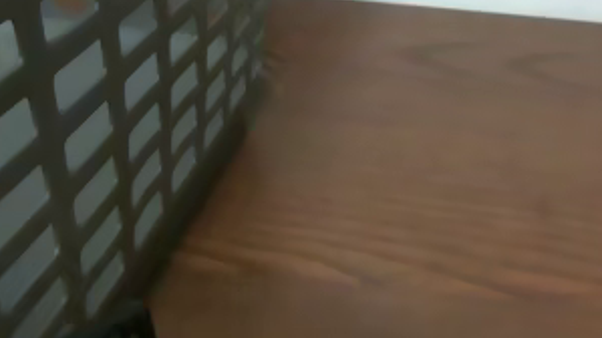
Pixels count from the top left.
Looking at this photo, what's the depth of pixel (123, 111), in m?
0.25

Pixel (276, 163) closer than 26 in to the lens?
yep

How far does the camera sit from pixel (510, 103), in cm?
46

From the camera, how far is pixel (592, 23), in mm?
568

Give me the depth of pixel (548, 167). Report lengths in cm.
40

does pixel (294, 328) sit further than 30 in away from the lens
nope

